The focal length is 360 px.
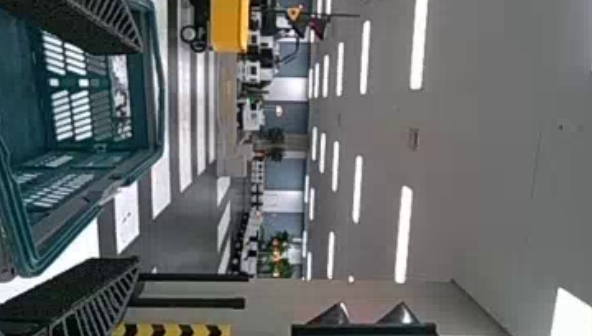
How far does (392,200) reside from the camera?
4909 mm

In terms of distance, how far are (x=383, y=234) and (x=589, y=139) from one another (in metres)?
3.449

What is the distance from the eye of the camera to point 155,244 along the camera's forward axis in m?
3.210

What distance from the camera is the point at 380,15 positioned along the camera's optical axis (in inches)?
217.40

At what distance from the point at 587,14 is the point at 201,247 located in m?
4.972

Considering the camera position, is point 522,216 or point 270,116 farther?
point 270,116

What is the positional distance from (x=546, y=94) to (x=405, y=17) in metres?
2.731

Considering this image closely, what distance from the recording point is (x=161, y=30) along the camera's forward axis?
125.16 inches

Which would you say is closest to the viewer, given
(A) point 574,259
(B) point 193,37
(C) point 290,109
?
(A) point 574,259

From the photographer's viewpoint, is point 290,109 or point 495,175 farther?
point 290,109

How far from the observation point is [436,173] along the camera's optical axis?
11.920 ft

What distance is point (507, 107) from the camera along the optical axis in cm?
257.0

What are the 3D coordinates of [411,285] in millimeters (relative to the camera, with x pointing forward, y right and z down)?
(3185, 1001, 1021)

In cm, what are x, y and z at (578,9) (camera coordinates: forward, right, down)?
(200.1, 153.7, -87.0)

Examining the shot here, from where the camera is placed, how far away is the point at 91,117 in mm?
451

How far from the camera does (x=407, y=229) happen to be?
4366 millimetres

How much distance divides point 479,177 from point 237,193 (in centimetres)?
846.7

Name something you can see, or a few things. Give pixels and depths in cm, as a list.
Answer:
- crate [9, 216]: 19.6 cm
